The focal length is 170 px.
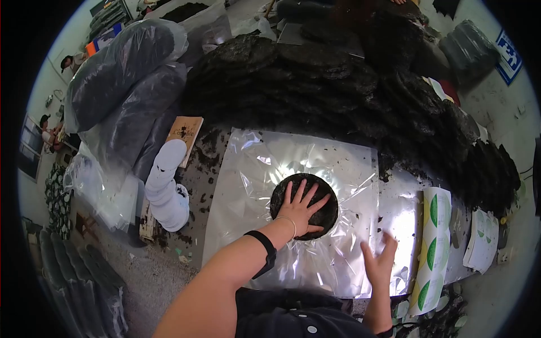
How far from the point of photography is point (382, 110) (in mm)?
451

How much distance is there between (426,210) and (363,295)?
388 mm

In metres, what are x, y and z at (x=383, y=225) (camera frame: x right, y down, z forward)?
(0.335, 0.162, 0.498)

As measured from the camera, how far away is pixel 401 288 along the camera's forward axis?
427mm

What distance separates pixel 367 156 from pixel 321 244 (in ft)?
1.131

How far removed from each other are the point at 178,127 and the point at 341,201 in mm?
649

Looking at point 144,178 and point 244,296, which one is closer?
point 244,296

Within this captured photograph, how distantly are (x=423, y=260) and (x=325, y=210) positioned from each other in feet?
1.457

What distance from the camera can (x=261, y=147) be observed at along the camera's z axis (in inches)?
21.66

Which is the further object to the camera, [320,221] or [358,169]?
[358,169]

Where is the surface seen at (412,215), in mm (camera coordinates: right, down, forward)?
(482, 144, 509)

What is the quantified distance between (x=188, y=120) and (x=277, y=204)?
18.98 inches

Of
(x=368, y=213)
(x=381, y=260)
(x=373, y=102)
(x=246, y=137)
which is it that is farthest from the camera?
(x=246, y=137)

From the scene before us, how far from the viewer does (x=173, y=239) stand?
1.553 ft

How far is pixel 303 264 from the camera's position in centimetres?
39.7

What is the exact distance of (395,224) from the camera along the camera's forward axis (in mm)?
499

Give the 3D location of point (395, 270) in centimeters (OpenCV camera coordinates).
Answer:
(39.2, 32.6, 44.8)

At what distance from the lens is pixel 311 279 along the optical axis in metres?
0.398

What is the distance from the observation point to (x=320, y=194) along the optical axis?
479 mm

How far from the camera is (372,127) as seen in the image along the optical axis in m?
0.505

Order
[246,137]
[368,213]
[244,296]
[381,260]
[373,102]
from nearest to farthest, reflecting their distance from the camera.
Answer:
[381,260]
[244,296]
[373,102]
[368,213]
[246,137]

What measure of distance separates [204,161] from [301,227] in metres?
0.385

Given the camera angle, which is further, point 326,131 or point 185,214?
point 326,131
